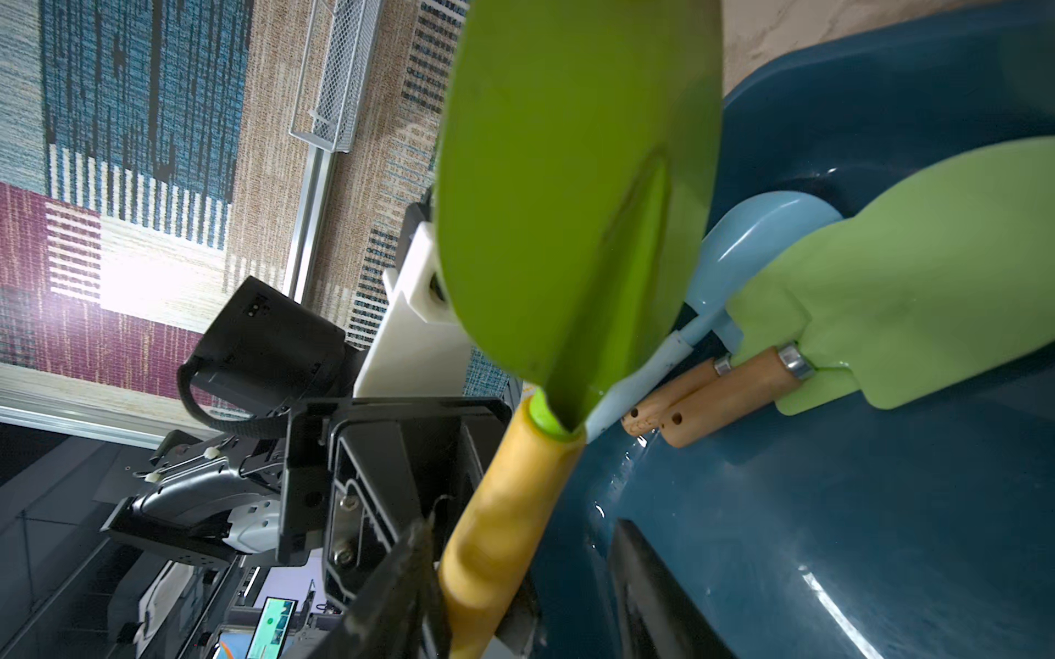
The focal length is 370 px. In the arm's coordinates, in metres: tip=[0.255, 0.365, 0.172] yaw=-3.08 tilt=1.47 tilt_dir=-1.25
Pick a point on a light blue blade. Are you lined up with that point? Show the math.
Light blue blade: at (753, 239)
Spot straight below the gripper: (523, 537)
Offset right in the image ≈ 0.043 m
Offset up in the image ≈ 0.157 m
Image right, in the arm's axes = (cos(yaw), sin(yaw)) = (cos(-3.08), sin(-3.08)) = (-0.998, -0.062)
Image up, in the arm's axes = (-sin(yaw), cos(yaw)) = (0.062, -0.998)
Move = offset right * image right + offset up * image up = 0.043 * (-0.998, -0.062) + 0.157 * (0.062, -0.998) = (-0.033, -0.159) m
Target = tip + move = (0.255, 0.365) + (-0.033, -0.159) = (0.222, 0.206) m
Distance to move = sqrt((-0.033)^2 + (-0.159)^2) = 0.162 m
Lined up (within 0.02 m)? 0.162 >= 0.02, so no
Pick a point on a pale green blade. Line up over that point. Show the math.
Pale green blade: at (914, 274)
Spot straight below the gripper: (523, 537)
Offset right in the image ≈ 0.076 m
Offset up in the image ≈ 0.088 m
Image right, in the arm's axes = (cos(yaw), sin(yaw)) = (cos(-3.08), sin(-3.08)) = (-0.998, -0.062)
Image up, in the arm's axes = (-sin(yaw), cos(yaw)) = (0.062, -0.998)
Move = offset right * image right + offset up * image up = 0.076 * (-0.998, -0.062) + 0.088 * (0.062, -0.998) = (-0.070, -0.093) m
Target = tip + move = (0.255, 0.365) + (-0.070, -0.093) = (0.185, 0.272) m
Distance to move = sqrt((-0.070)^2 + (-0.093)^2) = 0.116 m
Lined up before moving (within 0.02 m)? 0.116 >= 0.02, so no
